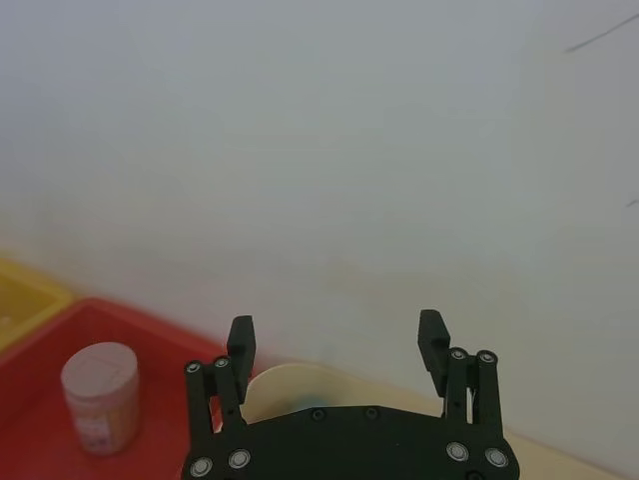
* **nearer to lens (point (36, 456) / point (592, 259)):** Point (592, 259)
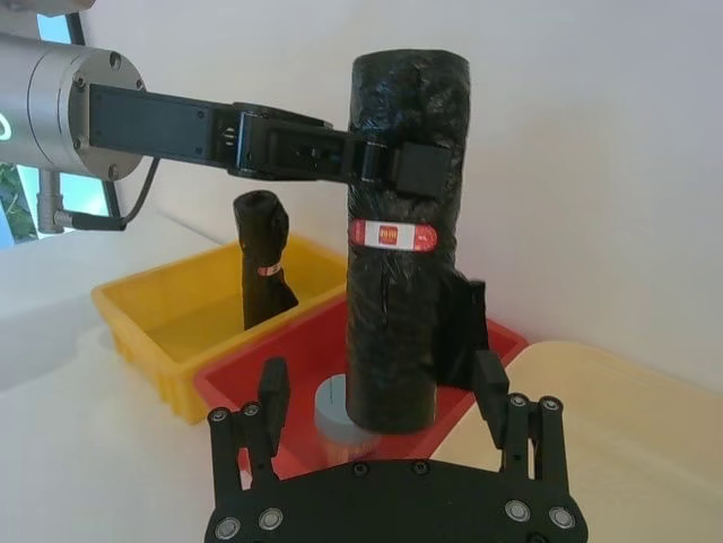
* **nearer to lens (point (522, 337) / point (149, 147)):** Point (149, 147)
